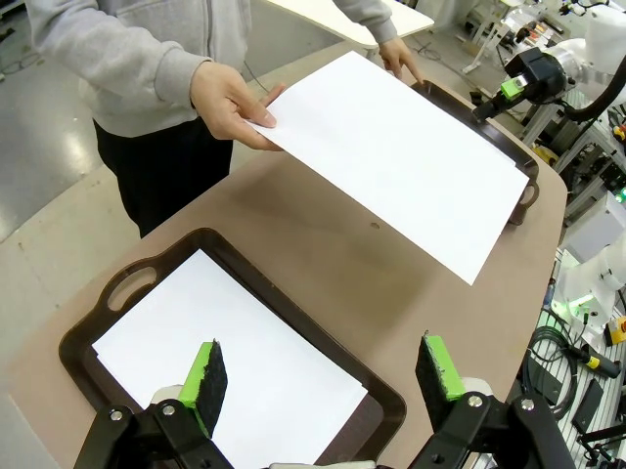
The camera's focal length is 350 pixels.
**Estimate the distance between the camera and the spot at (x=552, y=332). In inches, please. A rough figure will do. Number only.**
29

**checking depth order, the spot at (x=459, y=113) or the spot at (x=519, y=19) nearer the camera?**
spot at (x=459, y=113)

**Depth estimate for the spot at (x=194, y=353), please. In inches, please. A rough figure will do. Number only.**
16

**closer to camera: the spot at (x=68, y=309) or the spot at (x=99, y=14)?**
spot at (x=99, y=14)

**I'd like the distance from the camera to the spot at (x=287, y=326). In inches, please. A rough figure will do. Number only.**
18

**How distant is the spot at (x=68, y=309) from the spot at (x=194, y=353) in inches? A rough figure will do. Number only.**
8

